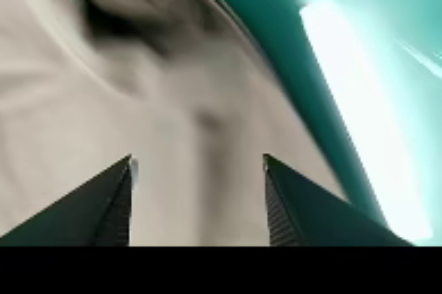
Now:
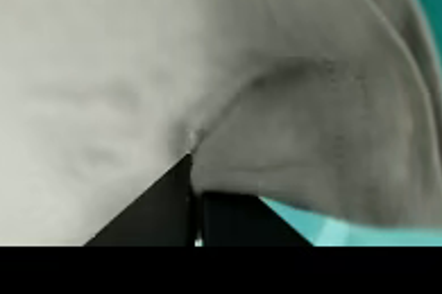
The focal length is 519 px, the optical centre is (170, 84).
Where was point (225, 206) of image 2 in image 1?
on the gripper
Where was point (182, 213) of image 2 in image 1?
on the gripper
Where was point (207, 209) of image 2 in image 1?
on the gripper
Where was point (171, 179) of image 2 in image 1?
on the gripper
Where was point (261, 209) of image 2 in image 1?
on the gripper
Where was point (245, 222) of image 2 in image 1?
on the gripper
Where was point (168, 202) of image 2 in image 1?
on the gripper
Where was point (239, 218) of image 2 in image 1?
on the gripper
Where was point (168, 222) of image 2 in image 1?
on the gripper
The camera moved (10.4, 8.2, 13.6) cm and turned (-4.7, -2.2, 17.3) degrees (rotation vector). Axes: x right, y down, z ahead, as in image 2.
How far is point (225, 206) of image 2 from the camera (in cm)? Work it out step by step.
Same point in image 1: it moves with the camera, so can't triangulate
Depth by eye: about 14.8 cm
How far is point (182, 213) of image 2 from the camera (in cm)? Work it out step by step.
Same point in image 1: it moves with the camera, so can't triangulate
Depth by eye: about 14.7 cm
